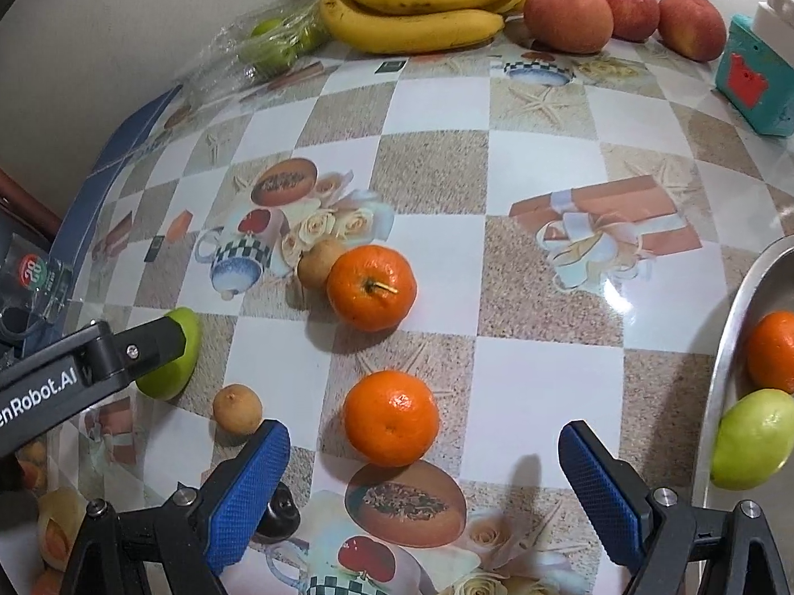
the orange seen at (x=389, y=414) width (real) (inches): 1.4
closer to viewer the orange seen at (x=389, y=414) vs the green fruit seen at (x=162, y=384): orange
